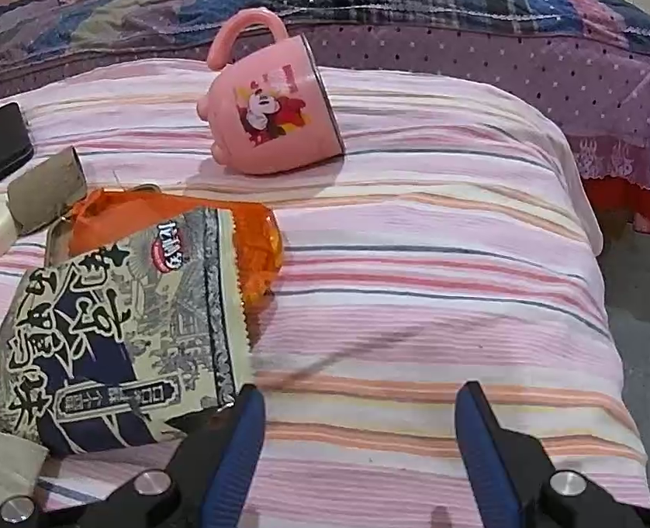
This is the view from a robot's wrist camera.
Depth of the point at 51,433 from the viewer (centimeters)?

14.2 cm

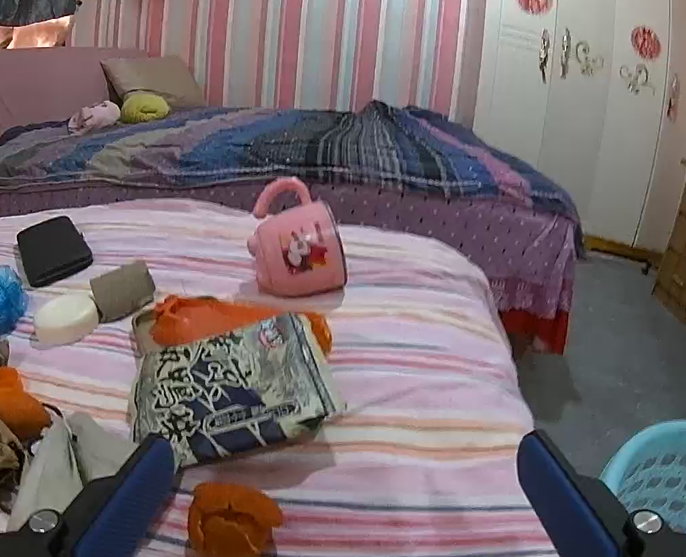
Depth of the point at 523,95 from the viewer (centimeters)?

197.5 cm

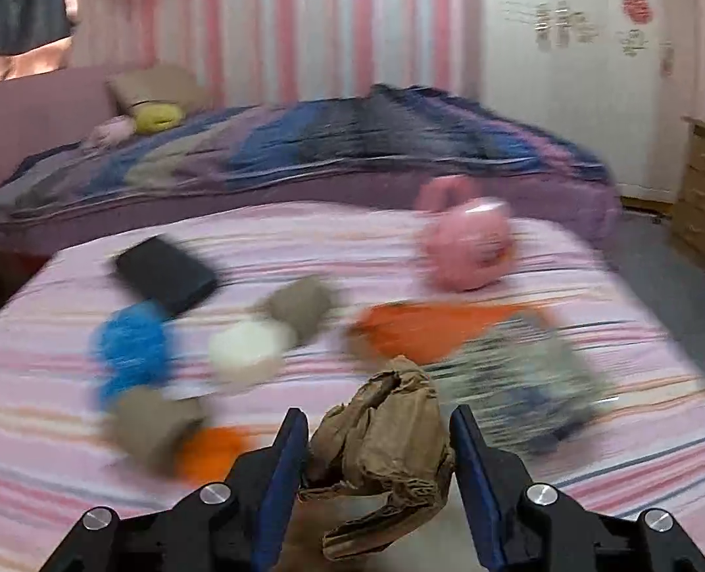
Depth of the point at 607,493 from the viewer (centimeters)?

16.6 cm

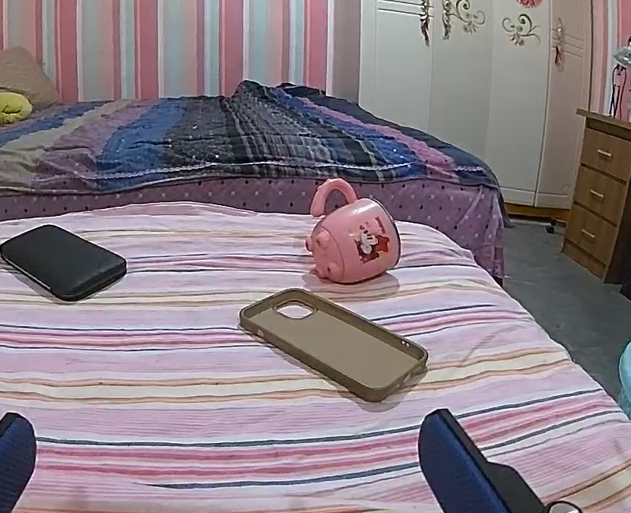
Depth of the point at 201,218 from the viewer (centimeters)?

55.7 cm

